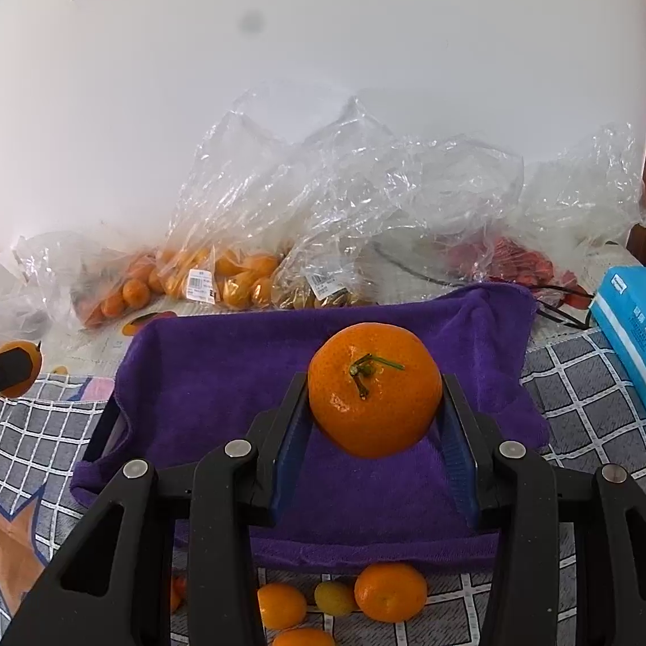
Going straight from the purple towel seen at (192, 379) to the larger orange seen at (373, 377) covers 26.4 centimetres.
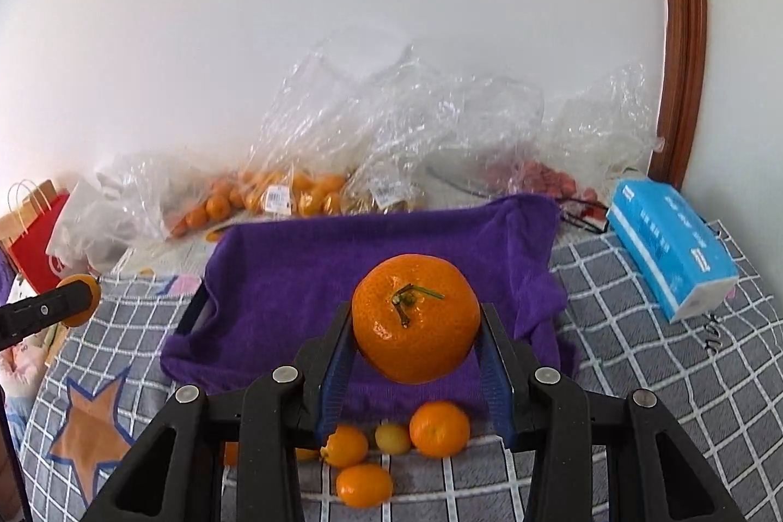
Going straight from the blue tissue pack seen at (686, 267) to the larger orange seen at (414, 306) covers 26.0 centimetres.
